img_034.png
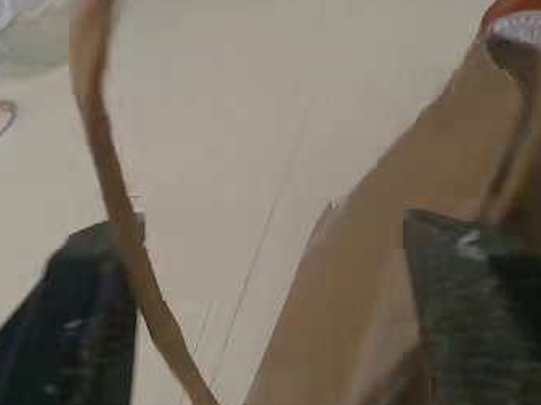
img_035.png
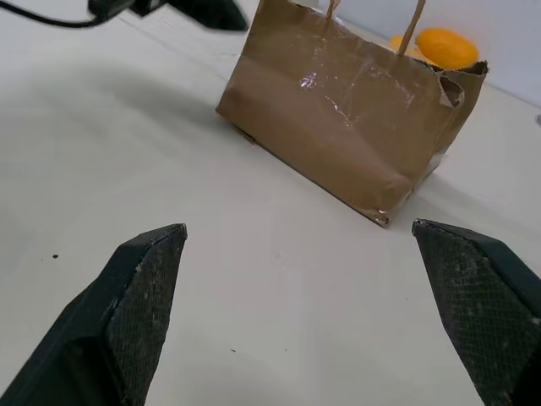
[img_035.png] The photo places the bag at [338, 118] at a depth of 28.9 cm.
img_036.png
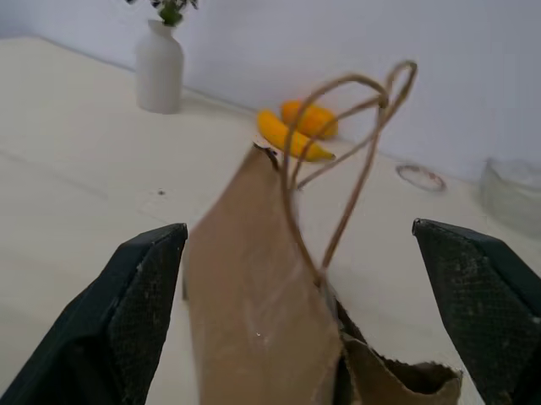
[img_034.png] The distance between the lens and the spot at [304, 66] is 48.6 cm.
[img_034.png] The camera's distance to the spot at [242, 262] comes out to 36.2 cm.
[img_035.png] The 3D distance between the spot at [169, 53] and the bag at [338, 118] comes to 26.0 cm.
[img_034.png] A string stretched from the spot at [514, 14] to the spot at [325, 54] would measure 14.1 cm.
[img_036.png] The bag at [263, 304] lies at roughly 17.2 cm from the camera.
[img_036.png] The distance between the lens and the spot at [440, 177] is 65.1 cm.
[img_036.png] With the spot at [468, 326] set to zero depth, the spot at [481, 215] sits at 48.1 cm.
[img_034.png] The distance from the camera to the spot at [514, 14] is 39.9 cm.
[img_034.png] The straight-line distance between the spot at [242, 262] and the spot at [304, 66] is 18.9 cm.
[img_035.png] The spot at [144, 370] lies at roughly 7.0 cm from the camera.
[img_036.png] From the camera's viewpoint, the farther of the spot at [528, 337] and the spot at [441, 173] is the spot at [441, 173].
